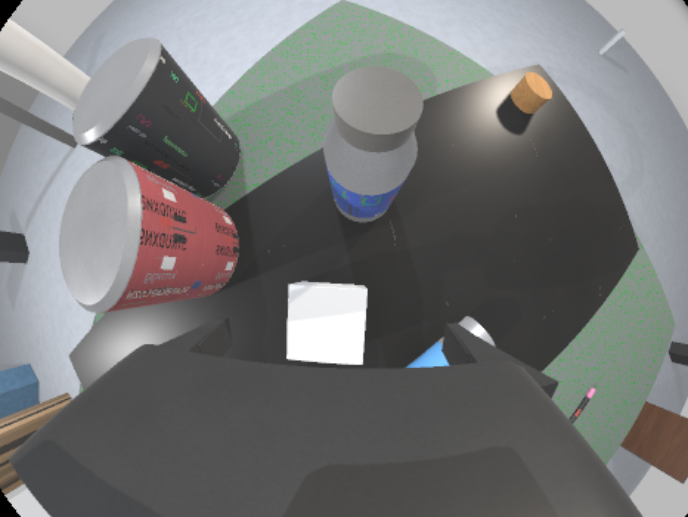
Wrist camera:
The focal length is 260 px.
Prompt: How far are the can at pixel (140, 240) and the cube at pixel (327, 322) from each other? I need it in millimeters. Digits only.
Response: 101

Prompt: Depth ordering question: the can at pixel (140, 240) in front of pixel (518, 337) relative to the camera? (yes/no)
Response: yes

Prompt: The cube at pixel (327, 322) — depth? I need it in millimeters. Digits only.
Response: 139

Prompt: Would you say pixel (267, 43) lies more than 2000 mm from where the camera is? (yes/no)
Response: no

Prompt: What's farther from the viewpoint: the cylinder at pixel (530, 93) or the bottle at pixel (374, 129)?
Response: cylinder

Prompt: Find the depth of pixel (526, 81). I need it in millimeters. Digits only.
Response: 158

